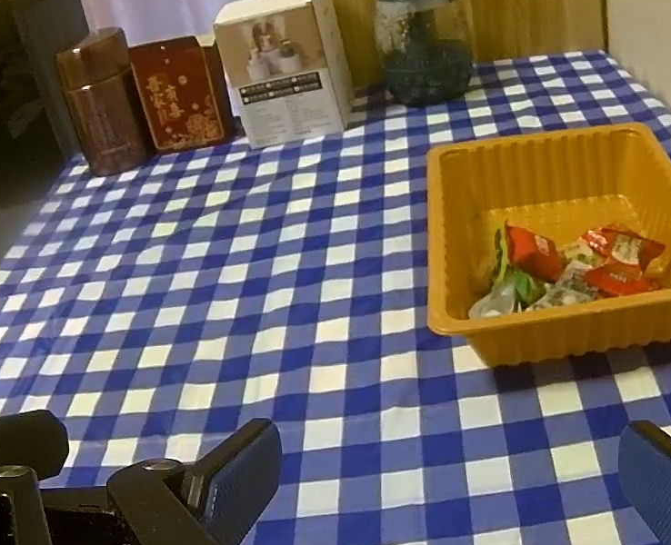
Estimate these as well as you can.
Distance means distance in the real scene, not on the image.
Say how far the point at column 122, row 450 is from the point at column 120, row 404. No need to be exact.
5cm.
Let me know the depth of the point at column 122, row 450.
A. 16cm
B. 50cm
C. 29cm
B.
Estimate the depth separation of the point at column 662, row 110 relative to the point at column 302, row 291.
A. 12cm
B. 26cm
A.
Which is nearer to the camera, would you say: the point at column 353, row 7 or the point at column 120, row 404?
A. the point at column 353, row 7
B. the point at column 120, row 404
B.
